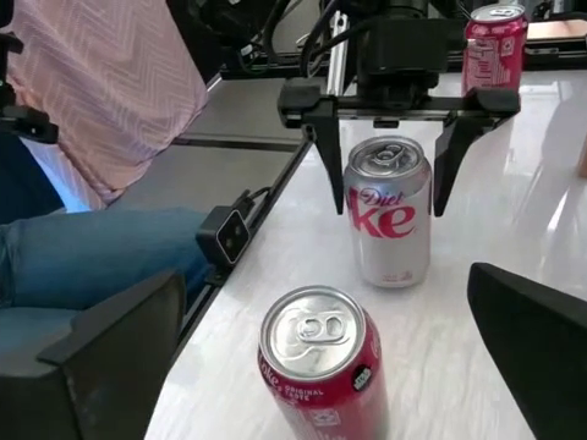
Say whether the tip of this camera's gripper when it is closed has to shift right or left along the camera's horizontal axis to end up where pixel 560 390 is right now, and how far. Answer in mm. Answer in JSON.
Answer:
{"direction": "right", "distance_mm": 41}

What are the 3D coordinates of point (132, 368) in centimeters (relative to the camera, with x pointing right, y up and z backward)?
(-3.1, -2.9, -7.6)

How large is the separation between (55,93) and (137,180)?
569mm

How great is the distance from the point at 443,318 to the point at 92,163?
2.05 meters

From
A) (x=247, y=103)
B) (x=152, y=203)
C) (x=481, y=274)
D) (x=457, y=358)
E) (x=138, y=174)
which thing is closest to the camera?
(x=481, y=274)

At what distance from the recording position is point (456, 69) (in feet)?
2.01

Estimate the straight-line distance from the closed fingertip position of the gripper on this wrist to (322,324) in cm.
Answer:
9.8

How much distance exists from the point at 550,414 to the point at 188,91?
8.975 ft

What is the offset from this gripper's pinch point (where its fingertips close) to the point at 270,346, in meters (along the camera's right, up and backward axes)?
(-0.022, -0.046, -0.093)

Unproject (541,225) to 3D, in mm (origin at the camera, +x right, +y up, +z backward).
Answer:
(233, -5, -370)

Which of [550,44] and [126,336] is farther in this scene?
[550,44]

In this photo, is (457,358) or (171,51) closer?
(457,358)

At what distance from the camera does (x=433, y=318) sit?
1.070 ft

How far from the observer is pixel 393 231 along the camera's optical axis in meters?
0.30

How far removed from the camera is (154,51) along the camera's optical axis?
226.8 centimetres

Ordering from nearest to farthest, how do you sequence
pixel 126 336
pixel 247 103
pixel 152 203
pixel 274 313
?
pixel 126 336 < pixel 274 313 < pixel 152 203 < pixel 247 103

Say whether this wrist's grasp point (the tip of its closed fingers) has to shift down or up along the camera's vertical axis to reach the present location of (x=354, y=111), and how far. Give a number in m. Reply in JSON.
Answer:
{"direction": "up", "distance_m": 0.105}

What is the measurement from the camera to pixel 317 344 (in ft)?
0.64

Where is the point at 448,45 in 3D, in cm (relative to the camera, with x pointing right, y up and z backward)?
(9.9, 11.1, -25.2)

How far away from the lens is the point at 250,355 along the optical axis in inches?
13.42

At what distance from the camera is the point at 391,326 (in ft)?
1.08

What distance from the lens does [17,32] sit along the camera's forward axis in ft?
5.39

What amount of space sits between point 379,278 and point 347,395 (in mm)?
162

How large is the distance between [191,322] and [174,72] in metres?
2.36

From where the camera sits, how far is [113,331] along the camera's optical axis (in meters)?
0.07

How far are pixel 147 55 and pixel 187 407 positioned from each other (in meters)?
2.31
